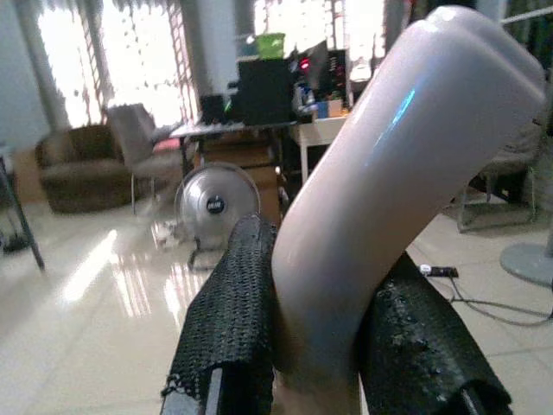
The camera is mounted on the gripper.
The camera sees the surface at <317, 342> at a depth of 0.070 meters.
Going straight from the surface at <342, 343> to the surface at <383, 319> covers 0.012 meters.
The picture puts the surface at <383, 319> at a depth of 0.062 meters.
The distance of the surface at <364, 360> from the surface at <300, 219> is about 0.030 meters.
